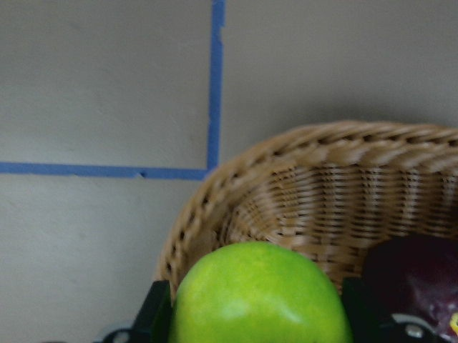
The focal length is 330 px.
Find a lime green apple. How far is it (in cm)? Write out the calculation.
Pixel: (253, 292)
Endpoints: (177, 292), (336, 292)
Size in the image = 336 - 177 = 159 px
Physical size ≈ 7.5 cm
Distance from the camera = focal length · physical size / size in the image = 330 · 7.5 / 159 = 15.6 cm
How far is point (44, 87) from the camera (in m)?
0.262
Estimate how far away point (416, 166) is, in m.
0.256
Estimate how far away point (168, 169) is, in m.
0.277
